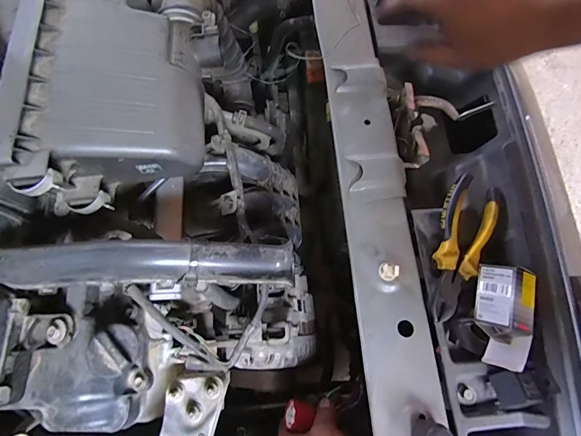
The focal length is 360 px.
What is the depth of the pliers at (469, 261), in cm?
37.8
